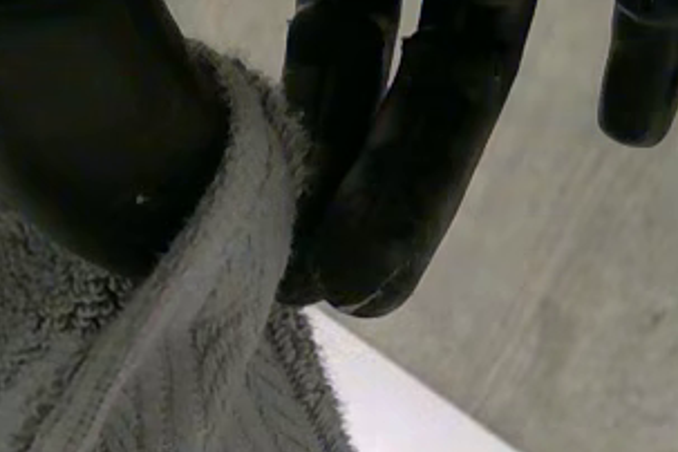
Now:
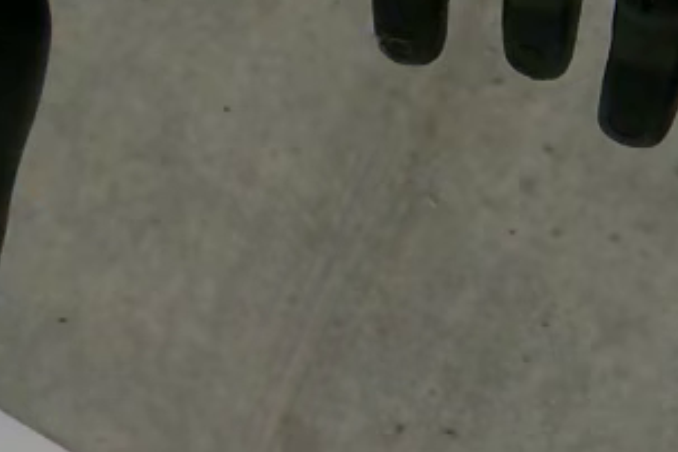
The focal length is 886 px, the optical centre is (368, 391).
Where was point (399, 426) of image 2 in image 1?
[657, 315]
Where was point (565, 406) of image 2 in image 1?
out of view
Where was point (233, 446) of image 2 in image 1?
[492, 328]
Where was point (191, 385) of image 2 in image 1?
[457, 270]
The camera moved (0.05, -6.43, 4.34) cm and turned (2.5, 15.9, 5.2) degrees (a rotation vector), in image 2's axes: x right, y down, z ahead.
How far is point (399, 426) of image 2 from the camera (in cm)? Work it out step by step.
Same point in image 1: (657, 315)
Lens distortion: small
With the camera's turn undone = (657, 315) rotated by (-2.5, -15.9, -5.2) degrees = (395, 343)
Disparity in y = 343 - 426 = -83 px
Pixels from centre = 343 - 391 = -48 px
Depth = (focal length * move down - pixels from centre * move ahead) / disparity = (886 * (-6.43) - (-48) * 4.34) / (-83) = (-5696.98 - (-208.32)) / (-83) = -5488.66 / (-83) = 66.1 cm
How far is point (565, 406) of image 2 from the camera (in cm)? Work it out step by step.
Same point in image 1: out of view, so can't triangulate
Estimated depth: about 62.3 cm
